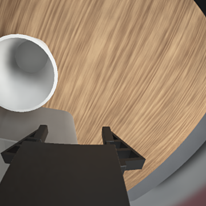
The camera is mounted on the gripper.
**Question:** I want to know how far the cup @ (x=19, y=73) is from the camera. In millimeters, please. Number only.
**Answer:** 165

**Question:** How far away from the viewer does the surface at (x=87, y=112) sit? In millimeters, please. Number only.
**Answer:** 262

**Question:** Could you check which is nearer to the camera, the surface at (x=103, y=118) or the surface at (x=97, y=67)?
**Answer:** surface at (x=97, y=67)

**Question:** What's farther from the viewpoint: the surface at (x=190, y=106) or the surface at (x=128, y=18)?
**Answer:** surface at (x=190, y=106)

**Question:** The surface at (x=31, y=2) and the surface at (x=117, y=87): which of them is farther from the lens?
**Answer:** surface at (x=117, y=87)

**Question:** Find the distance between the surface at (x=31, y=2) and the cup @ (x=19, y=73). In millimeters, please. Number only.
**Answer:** 106

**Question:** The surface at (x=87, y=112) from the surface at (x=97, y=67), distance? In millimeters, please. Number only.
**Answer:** 93

